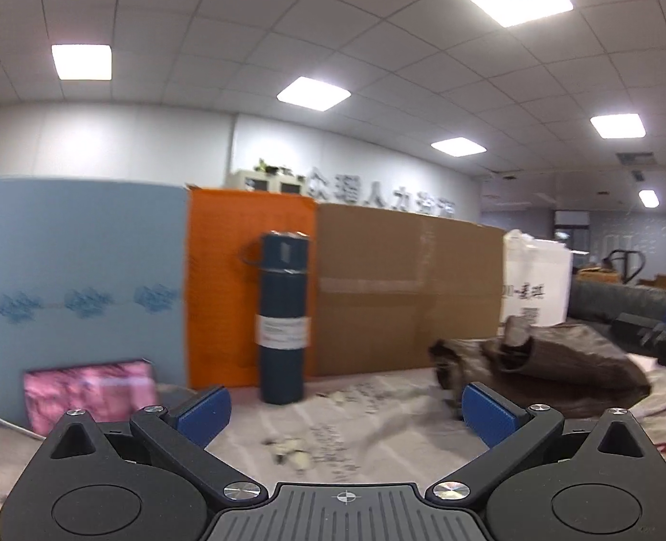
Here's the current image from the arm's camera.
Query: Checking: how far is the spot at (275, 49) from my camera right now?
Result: 2.54 m
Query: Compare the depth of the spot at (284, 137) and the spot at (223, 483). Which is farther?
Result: the spot at (284, 137)
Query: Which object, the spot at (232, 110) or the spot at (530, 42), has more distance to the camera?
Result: the spot at (232, 110)
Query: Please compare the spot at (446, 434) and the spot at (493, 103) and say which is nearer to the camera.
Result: the spot at (446, 434)
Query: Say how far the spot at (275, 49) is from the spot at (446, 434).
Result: 3.05 m
